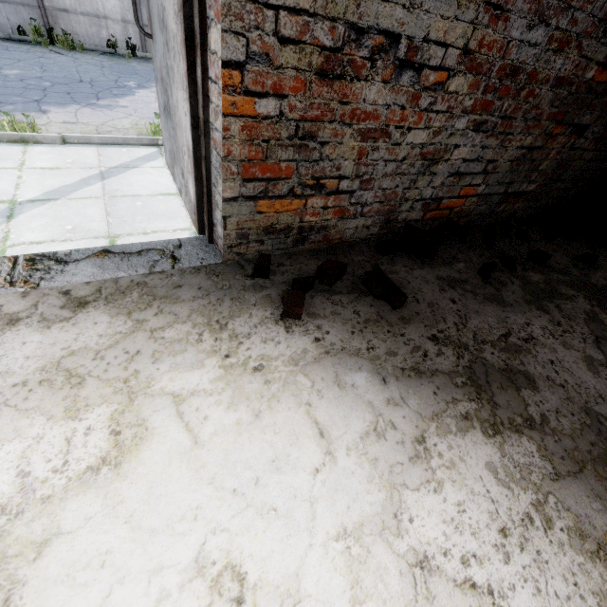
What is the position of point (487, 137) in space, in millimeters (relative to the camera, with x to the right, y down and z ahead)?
(1300, -1173, 2150)

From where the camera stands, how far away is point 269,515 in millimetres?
979

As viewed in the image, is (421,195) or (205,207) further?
(421,195)

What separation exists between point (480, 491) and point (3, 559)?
4.95ft

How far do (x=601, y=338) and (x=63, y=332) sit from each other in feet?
10.0

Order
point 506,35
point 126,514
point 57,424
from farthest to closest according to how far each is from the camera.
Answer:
1. point 506,35
2. point 57,424
3. point 126,514

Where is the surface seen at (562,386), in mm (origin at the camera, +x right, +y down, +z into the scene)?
(1378, 441, 1612)

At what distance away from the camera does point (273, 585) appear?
863 mm

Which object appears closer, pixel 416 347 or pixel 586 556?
pixel 586 556

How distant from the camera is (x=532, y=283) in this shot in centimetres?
232

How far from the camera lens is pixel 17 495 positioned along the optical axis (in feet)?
2.97

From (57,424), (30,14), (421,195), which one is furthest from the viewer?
(30,14)

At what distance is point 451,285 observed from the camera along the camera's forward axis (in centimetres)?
211

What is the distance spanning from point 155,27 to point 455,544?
2.98 m

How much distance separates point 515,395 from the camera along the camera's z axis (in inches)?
59.6

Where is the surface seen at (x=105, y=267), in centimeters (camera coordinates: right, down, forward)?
(-107, -19, 164)

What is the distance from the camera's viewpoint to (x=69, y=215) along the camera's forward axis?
12.6 feet

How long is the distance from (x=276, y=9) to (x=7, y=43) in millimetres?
14161

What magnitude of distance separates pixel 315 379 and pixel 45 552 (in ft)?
3.25

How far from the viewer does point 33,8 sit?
9859 mm

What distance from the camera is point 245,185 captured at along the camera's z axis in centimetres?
157

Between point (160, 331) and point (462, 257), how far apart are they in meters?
2.23

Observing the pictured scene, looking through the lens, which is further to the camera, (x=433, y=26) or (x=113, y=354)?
(x=433, y=26)
